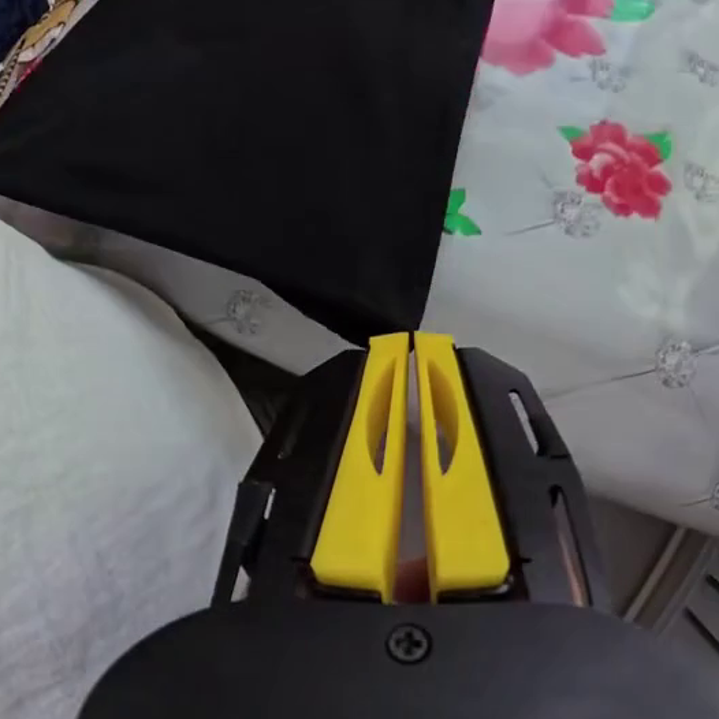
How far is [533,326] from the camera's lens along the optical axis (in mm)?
239

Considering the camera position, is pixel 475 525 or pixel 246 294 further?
pixel 246 294

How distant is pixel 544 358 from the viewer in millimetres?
238

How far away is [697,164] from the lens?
21.3 centimetres

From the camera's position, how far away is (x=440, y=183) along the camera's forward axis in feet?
0.831

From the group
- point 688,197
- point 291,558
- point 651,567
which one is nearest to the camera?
point 291,558

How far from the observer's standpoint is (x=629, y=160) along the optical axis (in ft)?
0.743

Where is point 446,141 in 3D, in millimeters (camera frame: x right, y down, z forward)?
(63, -163, 253)

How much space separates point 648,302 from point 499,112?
184mm

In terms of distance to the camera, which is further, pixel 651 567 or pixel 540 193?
pixel 651 567

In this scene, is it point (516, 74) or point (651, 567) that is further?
point (651, 567)

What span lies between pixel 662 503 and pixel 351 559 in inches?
11.95

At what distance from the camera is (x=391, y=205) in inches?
10.04

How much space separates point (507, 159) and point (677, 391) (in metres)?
0.212

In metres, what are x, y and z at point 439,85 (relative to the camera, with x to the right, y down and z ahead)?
(0.059, -0.216, 0.252)

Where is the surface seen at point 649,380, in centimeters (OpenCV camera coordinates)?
(20.2, 1.6, 21.9)

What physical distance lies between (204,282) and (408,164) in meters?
0.182

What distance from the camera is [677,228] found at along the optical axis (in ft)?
0.713

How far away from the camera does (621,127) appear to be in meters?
0.228

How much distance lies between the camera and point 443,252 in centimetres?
25.2

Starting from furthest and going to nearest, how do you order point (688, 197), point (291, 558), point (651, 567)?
point (651, 567) → point (688, 197) → point (291, 558)

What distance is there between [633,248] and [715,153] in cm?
14.5

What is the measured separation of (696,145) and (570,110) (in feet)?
0.395
